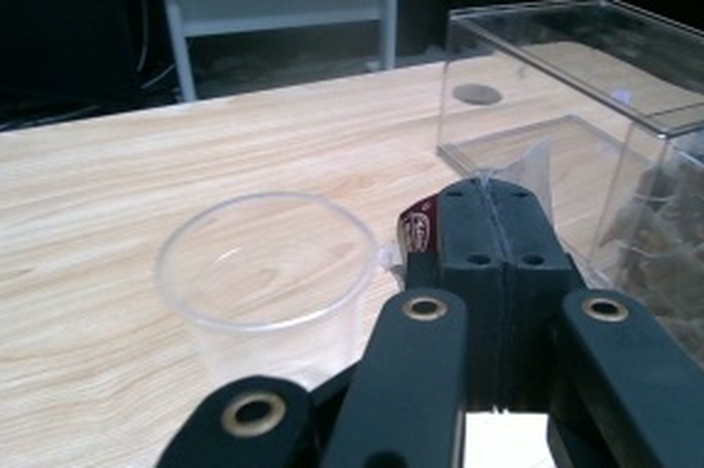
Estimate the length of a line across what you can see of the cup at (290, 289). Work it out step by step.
Actual span ≈ 6.4 cm
Edge pixels: (159, 282), (362, 293)
Span in the image = √((362 − 159)² + (293 − 282)²) = 203 px
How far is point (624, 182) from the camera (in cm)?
26.7
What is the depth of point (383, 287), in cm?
29.5
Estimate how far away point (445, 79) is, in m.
0.385
